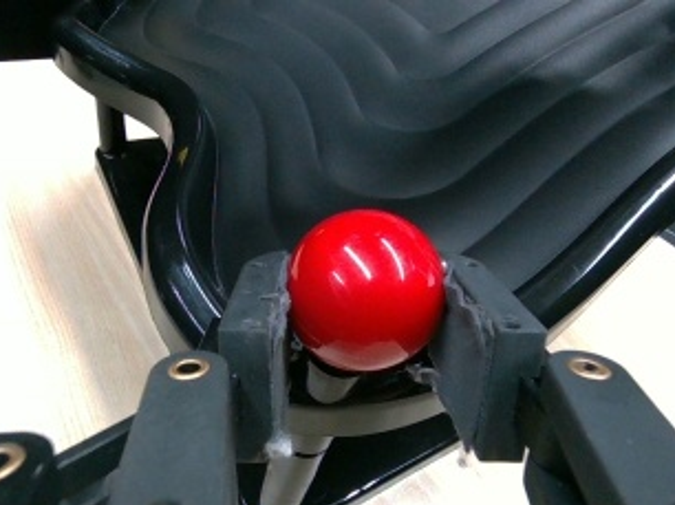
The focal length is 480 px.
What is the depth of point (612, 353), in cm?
29.4
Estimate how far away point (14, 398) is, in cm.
20.6
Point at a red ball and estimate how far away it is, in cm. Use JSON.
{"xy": [365, 265], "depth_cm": 8.5}
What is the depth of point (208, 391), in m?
0.06
